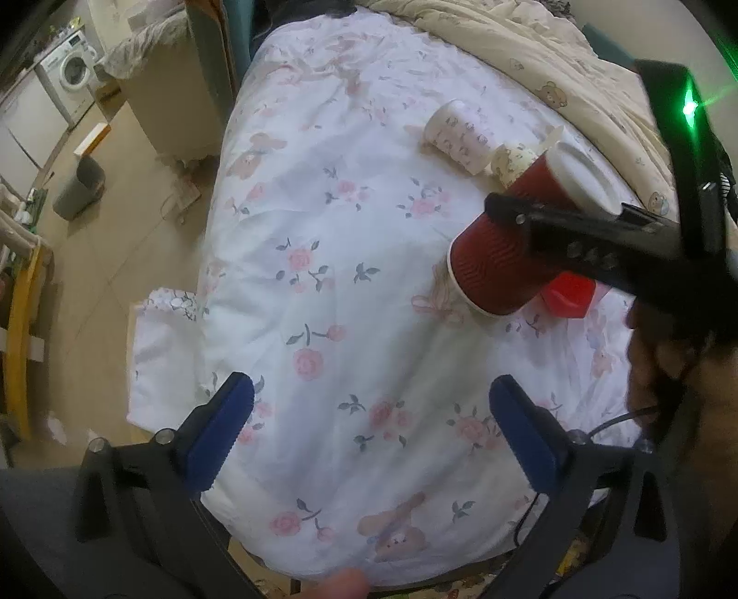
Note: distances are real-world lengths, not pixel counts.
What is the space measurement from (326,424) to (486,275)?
15.1 centimetres

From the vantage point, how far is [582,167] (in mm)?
118

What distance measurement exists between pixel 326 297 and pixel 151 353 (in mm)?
526

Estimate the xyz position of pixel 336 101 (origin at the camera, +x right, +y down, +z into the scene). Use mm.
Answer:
(-42, -235, 284)

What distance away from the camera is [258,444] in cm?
14.8

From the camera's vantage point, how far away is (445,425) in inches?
7.48

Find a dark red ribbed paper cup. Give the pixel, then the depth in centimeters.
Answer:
(502, 257), 17.1 centimeters

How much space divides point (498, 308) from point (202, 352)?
0.228 meters

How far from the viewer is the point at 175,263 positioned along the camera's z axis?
0.701m

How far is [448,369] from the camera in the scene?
0.686 ft

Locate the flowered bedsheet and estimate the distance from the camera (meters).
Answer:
[350, 240], 0.234 meters

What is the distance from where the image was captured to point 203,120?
1.833ft

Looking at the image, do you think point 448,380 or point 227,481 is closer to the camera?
point 227,481

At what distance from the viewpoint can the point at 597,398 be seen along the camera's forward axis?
20.2 centimetres

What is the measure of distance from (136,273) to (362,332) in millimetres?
877

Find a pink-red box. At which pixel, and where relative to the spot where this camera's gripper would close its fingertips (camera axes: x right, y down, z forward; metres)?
[567, 295], offset (0.180, -0.035, 0.085)

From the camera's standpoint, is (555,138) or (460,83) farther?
(460,83)

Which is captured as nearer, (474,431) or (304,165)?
(474,431)

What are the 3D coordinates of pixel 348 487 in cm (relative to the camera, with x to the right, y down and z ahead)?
(-1.5, 12.8, 15.8)

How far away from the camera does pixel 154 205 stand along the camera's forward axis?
2.446ft
